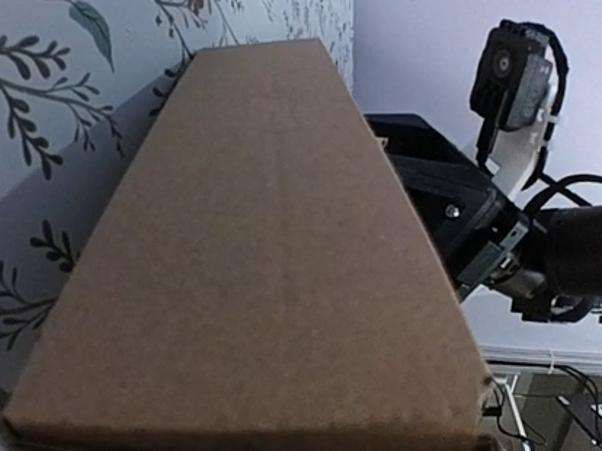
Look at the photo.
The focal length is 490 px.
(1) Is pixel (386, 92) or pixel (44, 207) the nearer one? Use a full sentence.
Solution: Of pixel (386, 92) and pixel (44, 207), the shallower in depth is pixel (44, 207).
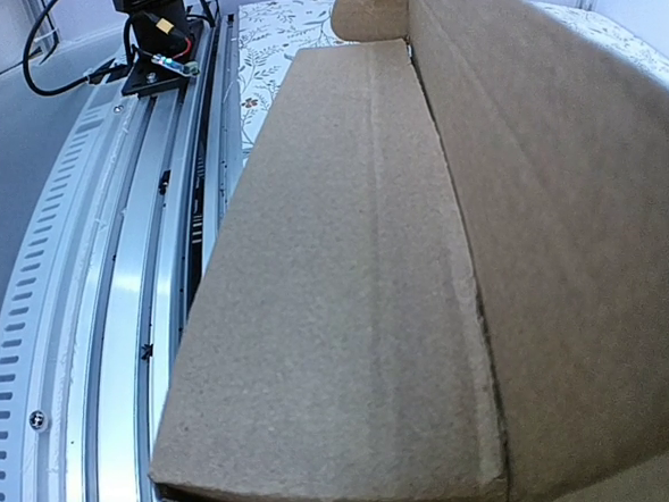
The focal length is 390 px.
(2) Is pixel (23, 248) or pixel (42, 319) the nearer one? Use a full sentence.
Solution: Of pixel (23, 248) and pixel (42, 319), the shallower in depth is pixel (42, 319).
